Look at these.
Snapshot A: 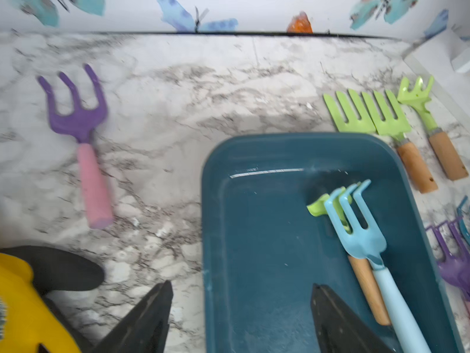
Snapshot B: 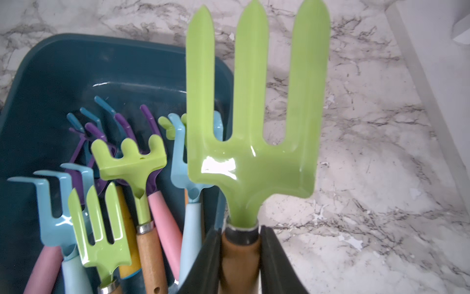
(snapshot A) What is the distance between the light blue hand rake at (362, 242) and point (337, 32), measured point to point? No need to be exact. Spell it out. Forty centimetres.
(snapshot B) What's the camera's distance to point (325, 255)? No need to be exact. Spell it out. Twenty-two centimetres.
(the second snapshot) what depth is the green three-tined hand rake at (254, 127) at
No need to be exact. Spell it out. Eight centimetres.
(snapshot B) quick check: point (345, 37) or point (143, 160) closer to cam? Point (143, 160).
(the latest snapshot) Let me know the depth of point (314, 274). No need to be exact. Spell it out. Twenty-two centimetres.
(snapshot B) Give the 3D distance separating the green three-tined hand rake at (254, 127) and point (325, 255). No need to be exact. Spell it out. Twenty-three centimetres.
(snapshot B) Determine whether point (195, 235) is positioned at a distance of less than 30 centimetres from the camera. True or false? True.
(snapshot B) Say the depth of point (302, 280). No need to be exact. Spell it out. Twenty-one centimetres.
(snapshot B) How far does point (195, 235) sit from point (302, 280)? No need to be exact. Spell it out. Fifteen centimetres.
